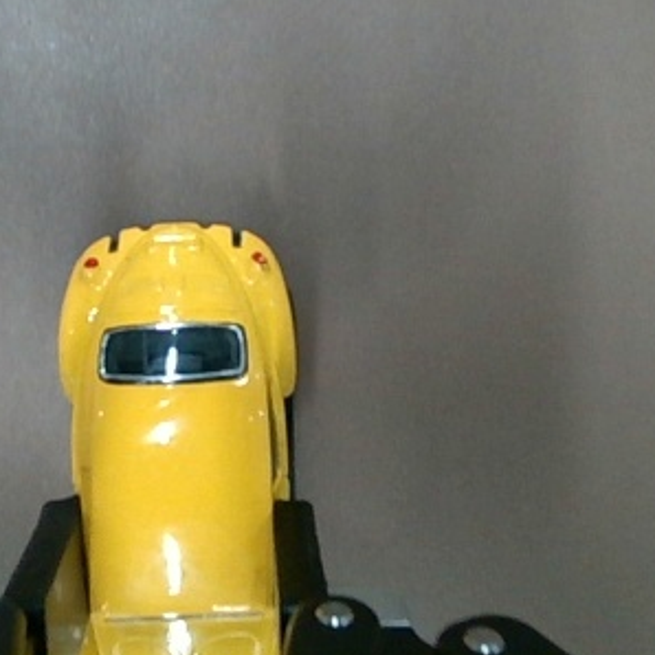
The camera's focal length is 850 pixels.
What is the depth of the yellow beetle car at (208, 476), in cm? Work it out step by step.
Actual span ~ 4.0 cm
Opposite edges: (73, 476), (289, 476)
Span in the image = 289 - 73 = 216 px
Distance = focal length * actual span / span in the image = 850 * 4.0 / 216 = 15.7 cm
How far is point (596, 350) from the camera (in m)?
0.187
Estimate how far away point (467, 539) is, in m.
0.191
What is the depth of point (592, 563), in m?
0.193
